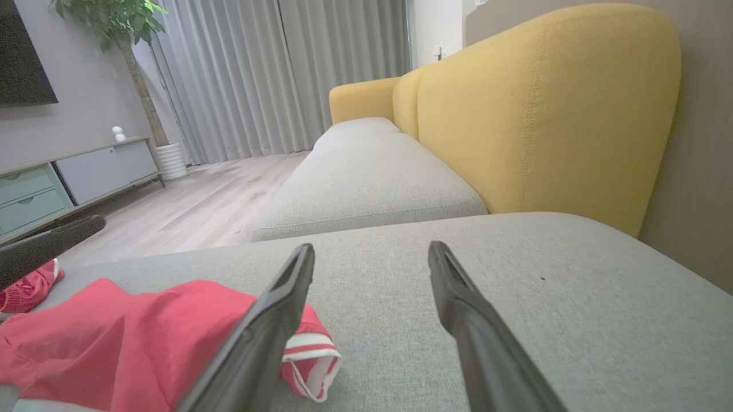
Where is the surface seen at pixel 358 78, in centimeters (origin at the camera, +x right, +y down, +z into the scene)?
(-10.1, -185.8, 346.5)

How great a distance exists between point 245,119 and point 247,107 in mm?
158

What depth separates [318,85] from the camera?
3479 millimetres

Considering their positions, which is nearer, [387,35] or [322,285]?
[322,285]

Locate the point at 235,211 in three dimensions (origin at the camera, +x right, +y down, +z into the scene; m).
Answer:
(-0.854, -0.112, 1.824)

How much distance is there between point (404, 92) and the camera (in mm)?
1896

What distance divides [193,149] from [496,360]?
4.540m

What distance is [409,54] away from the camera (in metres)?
3.263

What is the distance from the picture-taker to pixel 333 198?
2.200ft

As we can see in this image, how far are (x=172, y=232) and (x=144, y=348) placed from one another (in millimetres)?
1808

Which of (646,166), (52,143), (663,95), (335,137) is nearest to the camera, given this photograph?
(663,95)

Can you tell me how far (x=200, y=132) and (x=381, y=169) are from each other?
379.9 centimetres

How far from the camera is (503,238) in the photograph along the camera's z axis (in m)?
0.376

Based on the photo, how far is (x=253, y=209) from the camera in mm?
1802

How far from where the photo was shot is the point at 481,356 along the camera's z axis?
0.064 metres

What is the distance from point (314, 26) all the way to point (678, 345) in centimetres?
398.0

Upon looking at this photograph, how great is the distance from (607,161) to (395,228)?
17.38 inches

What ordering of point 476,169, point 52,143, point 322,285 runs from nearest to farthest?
point 322,285 < point 476,169 < point 52,143

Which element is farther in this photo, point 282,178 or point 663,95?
point 282,178

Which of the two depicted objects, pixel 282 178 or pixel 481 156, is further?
pixel 282 178

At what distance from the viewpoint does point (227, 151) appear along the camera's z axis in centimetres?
379.4

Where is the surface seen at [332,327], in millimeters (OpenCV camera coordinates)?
(-32, 90, 258)

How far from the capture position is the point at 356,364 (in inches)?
8.73
